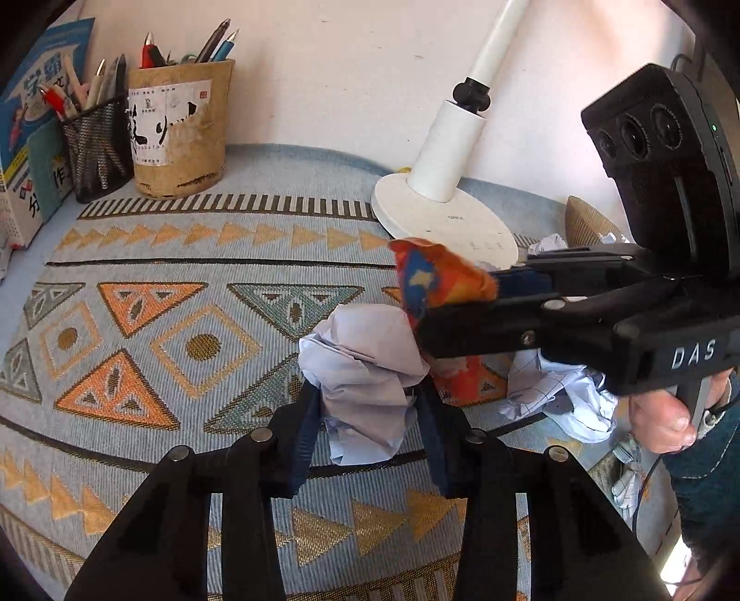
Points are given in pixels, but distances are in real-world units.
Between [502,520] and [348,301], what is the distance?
146 millimetres

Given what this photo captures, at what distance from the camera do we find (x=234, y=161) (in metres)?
0.247

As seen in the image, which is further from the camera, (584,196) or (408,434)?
(584,196)

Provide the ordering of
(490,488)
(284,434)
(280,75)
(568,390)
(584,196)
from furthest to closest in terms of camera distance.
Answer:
(584,196) → (280,75) → (568,390) → (284,434) → (490,488)

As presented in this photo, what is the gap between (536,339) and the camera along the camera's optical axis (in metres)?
0.077

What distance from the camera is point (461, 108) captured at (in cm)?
19.2

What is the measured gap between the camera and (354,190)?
0.264 metres

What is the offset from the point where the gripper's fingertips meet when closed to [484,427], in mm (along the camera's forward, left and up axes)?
(12, -68, -33)

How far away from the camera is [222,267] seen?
16.3 centimetres

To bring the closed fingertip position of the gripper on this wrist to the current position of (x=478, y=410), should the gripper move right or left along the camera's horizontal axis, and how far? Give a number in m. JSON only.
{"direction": "right", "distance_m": 0.065}

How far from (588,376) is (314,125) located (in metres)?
0.326

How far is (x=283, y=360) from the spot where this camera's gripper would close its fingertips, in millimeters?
43

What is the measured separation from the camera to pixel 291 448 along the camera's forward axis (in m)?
0.073

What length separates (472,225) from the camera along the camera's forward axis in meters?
0.255

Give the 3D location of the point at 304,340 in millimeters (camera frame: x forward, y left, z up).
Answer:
(107, 24, -12)

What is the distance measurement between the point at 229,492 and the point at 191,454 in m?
0.022

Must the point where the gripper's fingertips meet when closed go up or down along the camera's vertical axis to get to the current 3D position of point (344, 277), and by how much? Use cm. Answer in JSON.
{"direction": "up", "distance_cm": 5.6}

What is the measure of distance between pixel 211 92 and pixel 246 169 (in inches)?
4.03

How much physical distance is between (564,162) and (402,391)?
448mm

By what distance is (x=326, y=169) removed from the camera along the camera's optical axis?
277mm

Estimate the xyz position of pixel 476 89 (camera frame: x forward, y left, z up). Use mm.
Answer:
(181, -97, 193)

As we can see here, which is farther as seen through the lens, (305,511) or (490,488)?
(305,511)

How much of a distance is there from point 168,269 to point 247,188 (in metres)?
0.113

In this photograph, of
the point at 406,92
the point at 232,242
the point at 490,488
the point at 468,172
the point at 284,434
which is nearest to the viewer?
the point at 490,488

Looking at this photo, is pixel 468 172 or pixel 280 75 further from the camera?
pixel 468 172

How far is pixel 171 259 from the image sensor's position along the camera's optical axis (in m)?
0.155

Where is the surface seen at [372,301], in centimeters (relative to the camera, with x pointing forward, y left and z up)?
(17.9, -0.4, 0.4)
